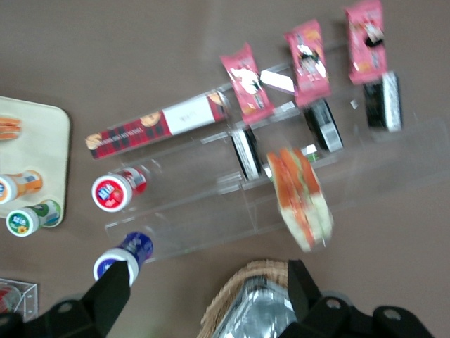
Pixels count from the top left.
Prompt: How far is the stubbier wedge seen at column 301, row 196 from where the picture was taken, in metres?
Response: 0.301 metres

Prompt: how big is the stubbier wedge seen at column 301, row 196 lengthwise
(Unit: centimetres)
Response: 14.8 centimetres

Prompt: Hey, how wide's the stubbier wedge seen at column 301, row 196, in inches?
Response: 2.0 inches

